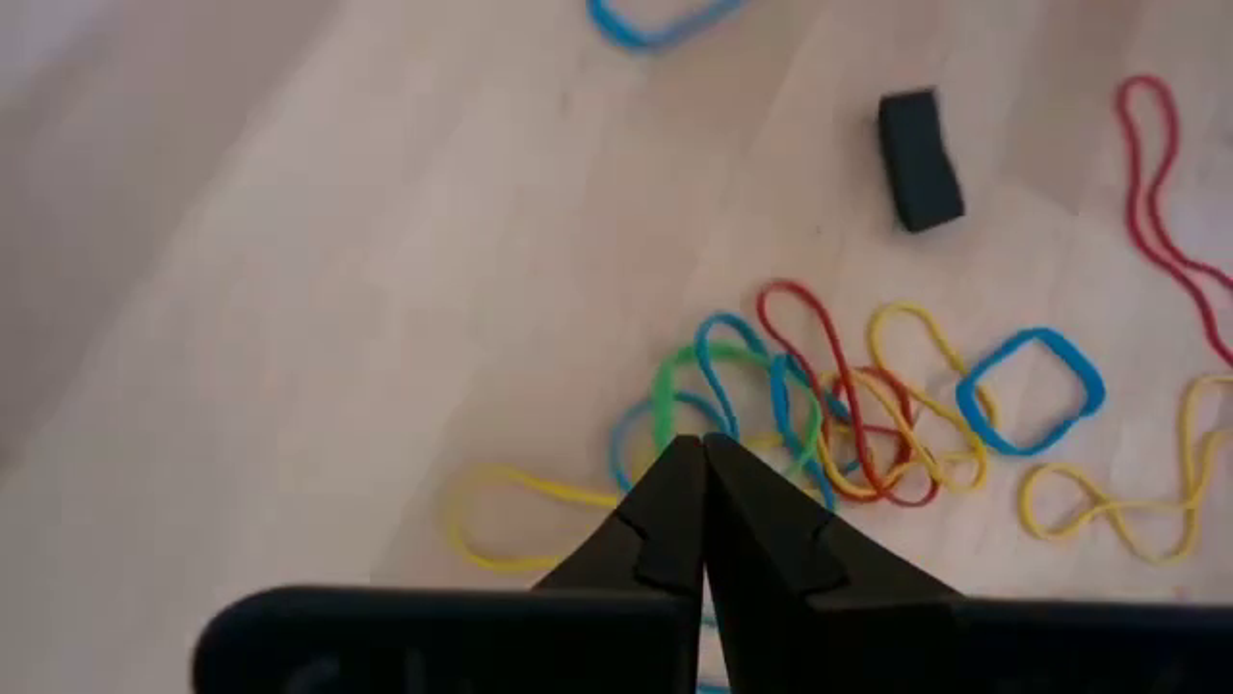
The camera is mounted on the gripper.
> How broad is the small black block? Use inches.
Approx. 0.8 in
> What does the small black block measure lengthwise? Use inches.
Approx. 2.0 in
